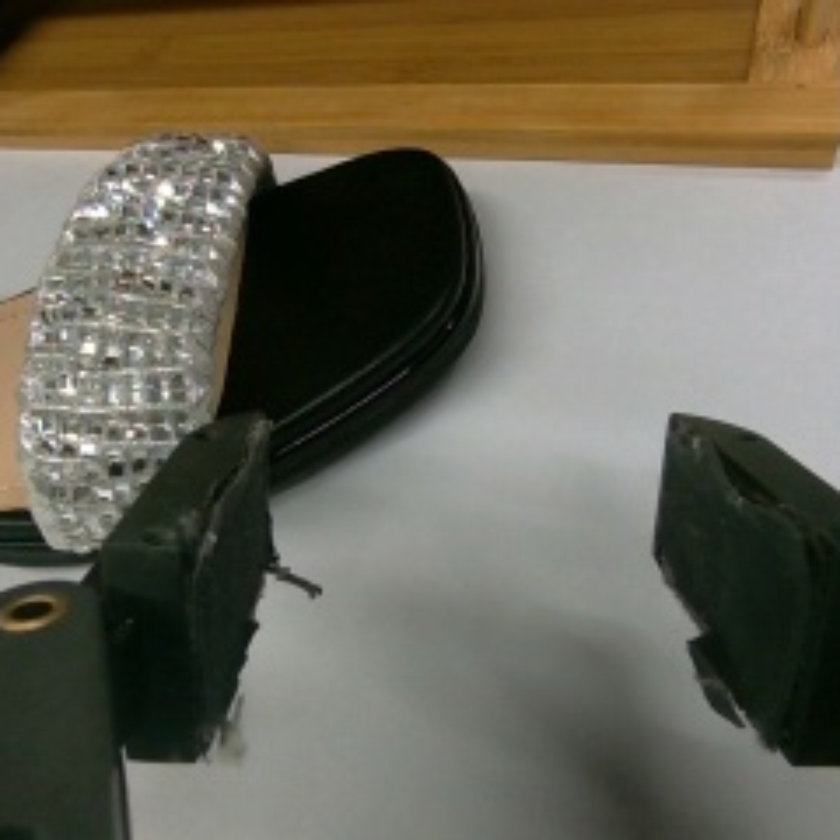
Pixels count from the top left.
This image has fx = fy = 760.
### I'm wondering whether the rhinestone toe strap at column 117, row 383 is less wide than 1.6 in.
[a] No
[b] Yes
b

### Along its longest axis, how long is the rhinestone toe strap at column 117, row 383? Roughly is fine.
3 in

